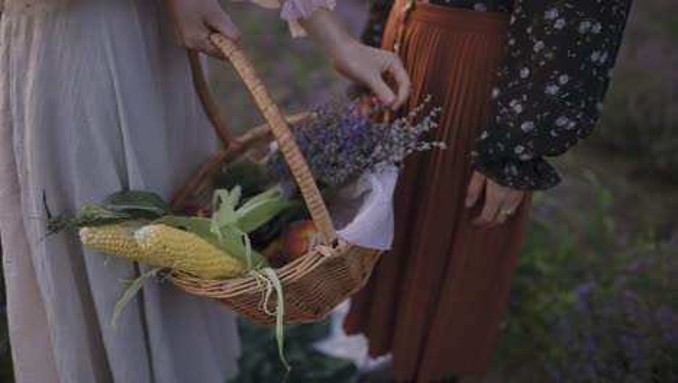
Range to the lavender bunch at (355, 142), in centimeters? 150.3
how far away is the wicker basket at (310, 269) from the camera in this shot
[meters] 1.359
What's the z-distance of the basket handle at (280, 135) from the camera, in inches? 52.6
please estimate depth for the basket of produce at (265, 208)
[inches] 62.2
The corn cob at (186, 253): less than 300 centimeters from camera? Yes.
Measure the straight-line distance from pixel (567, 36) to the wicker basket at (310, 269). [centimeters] 50.2
